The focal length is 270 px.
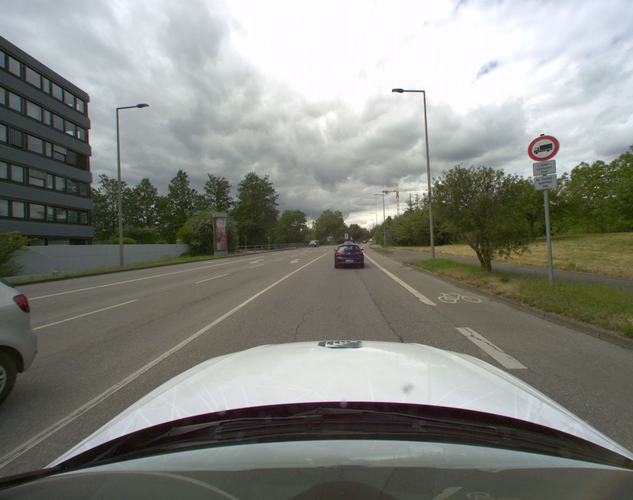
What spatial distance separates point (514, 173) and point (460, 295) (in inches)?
161

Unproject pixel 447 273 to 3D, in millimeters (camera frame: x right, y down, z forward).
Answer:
(5017, 890, 9914)

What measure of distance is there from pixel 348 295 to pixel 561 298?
4.82 meters

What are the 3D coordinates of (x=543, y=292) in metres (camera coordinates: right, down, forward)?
(5.10, 0.95, 5.68)

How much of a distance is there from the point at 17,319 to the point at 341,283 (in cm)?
799

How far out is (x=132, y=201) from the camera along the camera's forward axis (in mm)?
58491

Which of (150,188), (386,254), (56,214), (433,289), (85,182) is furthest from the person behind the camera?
(150,188)

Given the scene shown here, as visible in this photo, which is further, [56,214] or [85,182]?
[85,182]

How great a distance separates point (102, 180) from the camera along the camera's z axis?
191 feet

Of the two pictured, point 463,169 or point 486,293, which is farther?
point 463,169

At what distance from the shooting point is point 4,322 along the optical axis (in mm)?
2859

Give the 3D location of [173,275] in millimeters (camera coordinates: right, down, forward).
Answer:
(-7057, 1243, 14014)

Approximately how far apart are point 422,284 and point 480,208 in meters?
3.11

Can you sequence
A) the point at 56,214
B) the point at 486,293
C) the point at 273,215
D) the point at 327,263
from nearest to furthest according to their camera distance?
the point at 486,293, the point at 327,263, the point at 56,214, the point at 273,215

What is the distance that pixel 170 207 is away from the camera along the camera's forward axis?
54490 millimetres

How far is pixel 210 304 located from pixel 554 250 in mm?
17193

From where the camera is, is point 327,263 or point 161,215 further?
point 161,215

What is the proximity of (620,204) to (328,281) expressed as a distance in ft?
48.5

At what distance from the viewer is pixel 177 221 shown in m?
53.7

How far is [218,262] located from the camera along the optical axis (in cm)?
2290

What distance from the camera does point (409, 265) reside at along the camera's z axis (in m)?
15.4

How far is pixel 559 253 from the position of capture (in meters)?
12.8

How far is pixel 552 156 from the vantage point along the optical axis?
5722 mm
